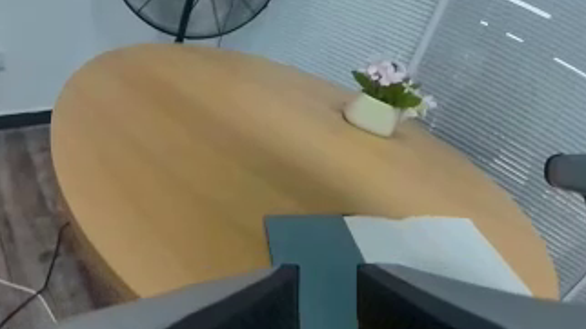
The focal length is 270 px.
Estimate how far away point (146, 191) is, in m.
0.204
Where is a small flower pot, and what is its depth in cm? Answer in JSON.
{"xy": [366, 113], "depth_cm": 61.2}
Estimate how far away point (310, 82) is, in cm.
87.7
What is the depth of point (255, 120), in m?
0.425
